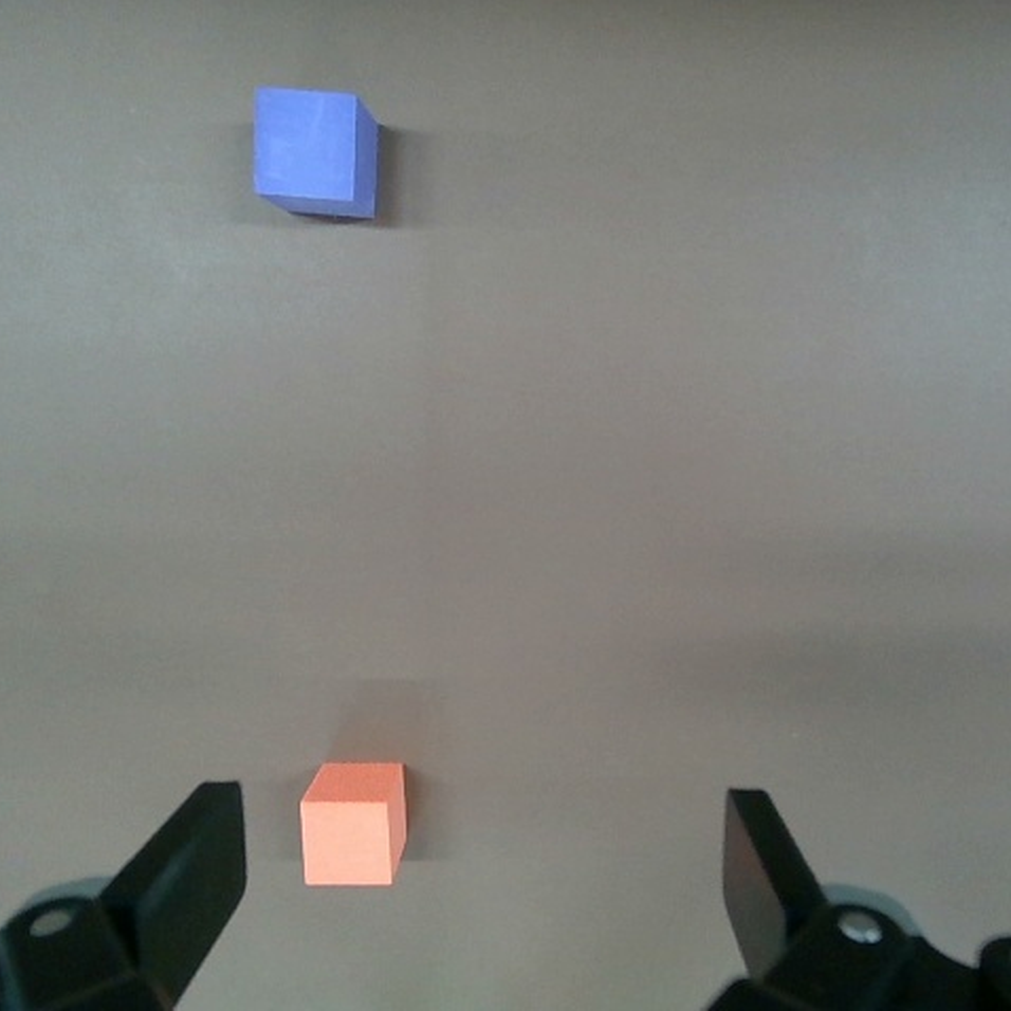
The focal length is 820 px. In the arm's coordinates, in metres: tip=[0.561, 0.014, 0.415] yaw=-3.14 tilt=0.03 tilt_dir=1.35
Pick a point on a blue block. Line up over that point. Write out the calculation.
Blue block: pixel (314, 134)
Spot straight below the gripper: (530, 503)
Error right in the image ≈ -0.123 m
Error up in the image ≈ 0.230 m
Image right, in the arm's axes = (cos(yaw), sin(yaw)) = (cos(-3.14), sin(-3.14)) = (-1.000, -0.002)
Image up, in the arm's axes = (-sin(yaw), cos(yaw)) = (0.002, -1.000)
Move = error right × image right + error up × image up = -0.123 × (-1.000, -0.002) + 0.230 × (0.002, -1.000) = (0.123, -0.230) m
Goal = tip + move = (0.561, 0.014) + (0.123, -0.230) = (0.684, -0.216) m
Length of the move = √(0.123² + (-0.230)²) = 0.261 m
Lined up before the move (within 0.02 m)? 0.261 ≥ 0.02, so no
